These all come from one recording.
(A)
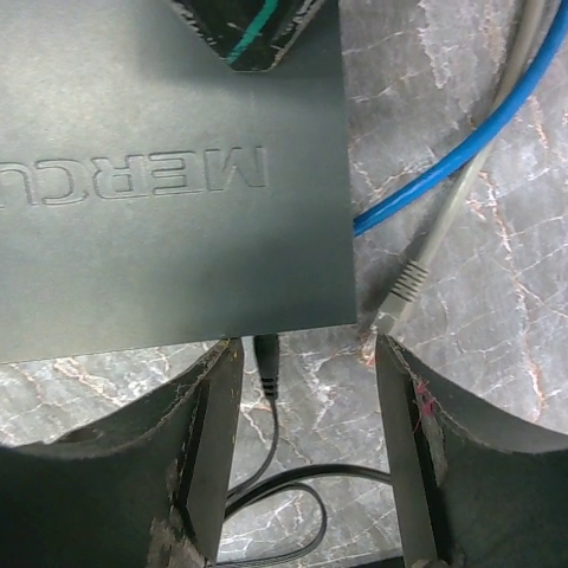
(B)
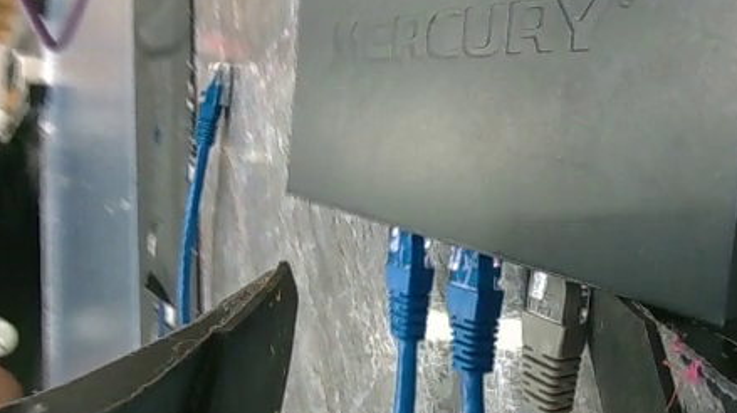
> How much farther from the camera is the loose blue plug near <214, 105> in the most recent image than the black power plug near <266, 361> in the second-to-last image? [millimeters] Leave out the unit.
186
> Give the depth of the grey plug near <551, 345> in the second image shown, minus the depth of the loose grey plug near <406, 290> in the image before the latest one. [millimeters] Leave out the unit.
-27
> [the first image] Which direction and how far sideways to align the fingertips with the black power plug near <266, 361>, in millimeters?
13 left
